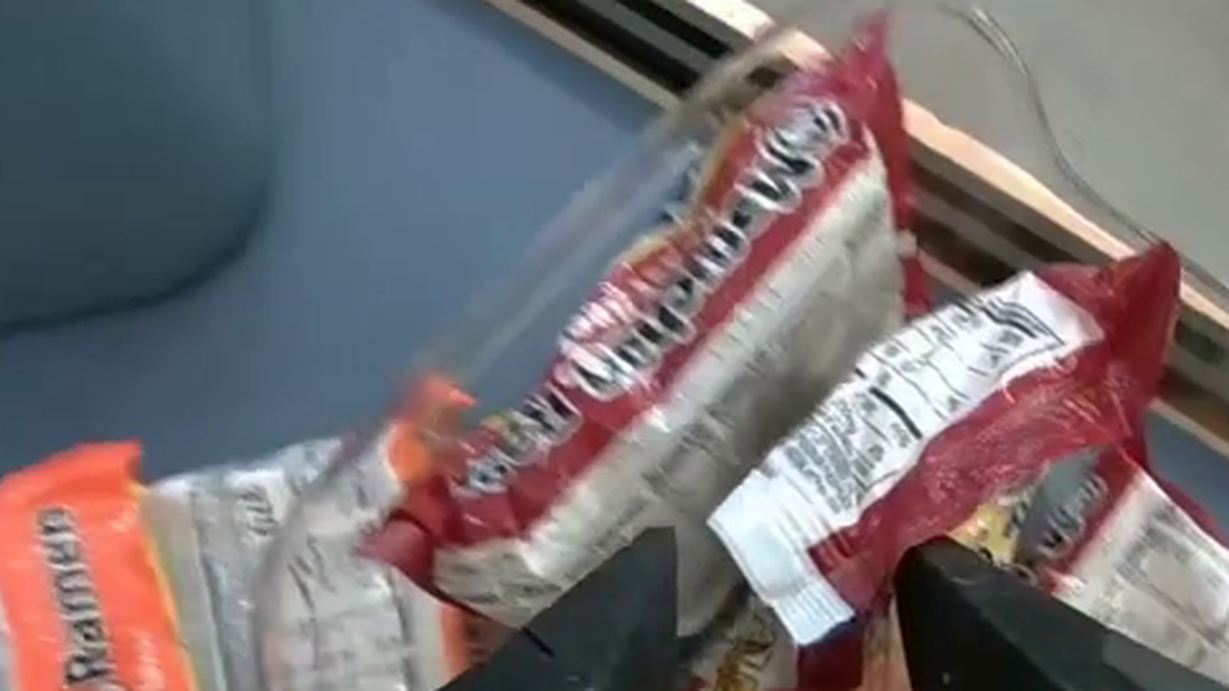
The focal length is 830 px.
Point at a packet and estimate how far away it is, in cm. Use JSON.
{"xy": [747, 298], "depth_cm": 13.7}
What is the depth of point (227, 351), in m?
0.25
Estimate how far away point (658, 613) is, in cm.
8.6
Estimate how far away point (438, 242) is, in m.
0.26
